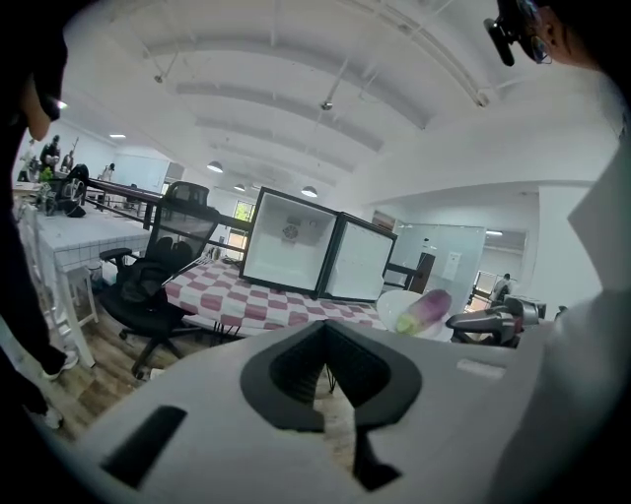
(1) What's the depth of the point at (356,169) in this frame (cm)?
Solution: approximately 426.7 centimeters
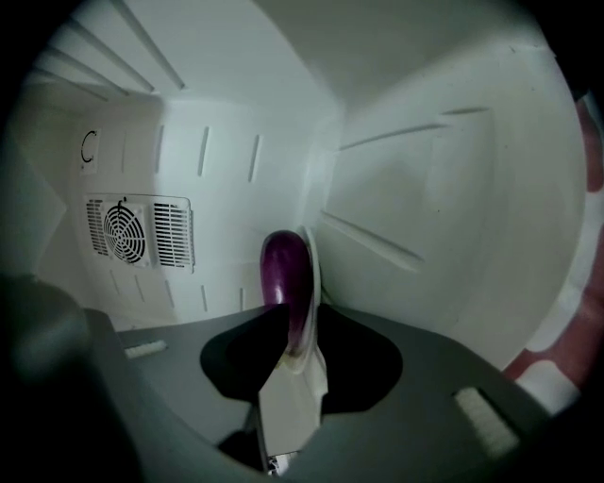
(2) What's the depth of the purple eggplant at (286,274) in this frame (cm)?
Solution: approximately 12.1 centimeters
